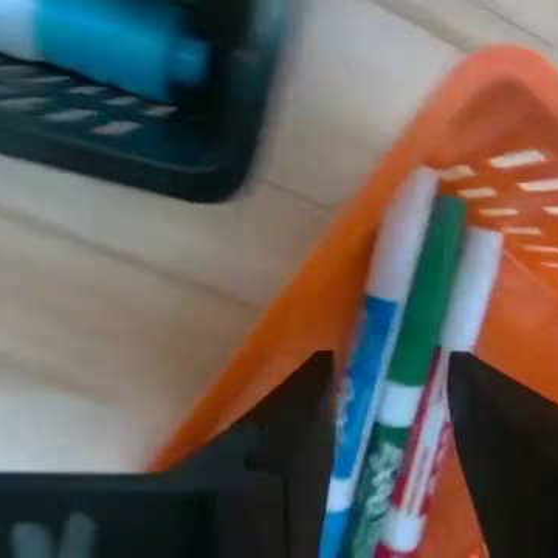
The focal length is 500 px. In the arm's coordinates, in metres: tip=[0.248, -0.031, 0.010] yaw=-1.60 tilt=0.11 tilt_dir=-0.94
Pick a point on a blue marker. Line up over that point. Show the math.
Blue marker: at (406, 217)
Where the gripper would land: (391, 365)
Offset right in the image ≈ 0.002 m
Offset up in the image ≈ 0.032 m
Image right, in the arm's axes = (cos(yaw), sin(yaw)) = (cos(-1.60), sin(-1.60)) = (-0.029, -1.000)
Image up, in the arm's axes = (-sin(yaw), cos(yaw)) = (1.000, -0.029)
Move = offset right × image right + offset up × image up = 0.002 × (-0.029, -1.000) + 0.032 × (1.000, -0.029) = (0.032, -0.003) m
New position = tip + move = (0.248, -0.031) + (0.032, -0.003) = (0.280, -0.034) m
Length of the move = √(0.032² + (-0.003)²) = 0.032 m
Lined up to begin with (within 0.02 m)? 0.032 ≥ 0.02, so no
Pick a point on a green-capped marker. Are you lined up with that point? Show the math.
Green-capped marker: at (416, 346)
Where the gripper would land: (391, 365)
Offset right in the image ≈ 0.005 m
Offset up in the image ≈ 0.004 m
Image right, in the arm's axes = (cos(yaw), sin(yaw)) = (cos(-1.60), sin(-1.60)) = (-0.029, -1.000)
Image up, in the arm's axes = (-sin(yaw), cos(yaw)) = (1.000, -0.029)
Move = offset right × image right + offset up × image up = 0.005 × (-0.029, -1.000) + 0.004 × (1.000, -0.029) = (0.004, -0.005) m
New position = tip + move = (0.248, -0.031) + (0.004, -0.005) = (0.252, -0.036) m
Length of the move = √(0.004² + (-0.005)²) = 0.006 m
Lined up (within 0.02 m)? 0.006 < 0.02, so yes
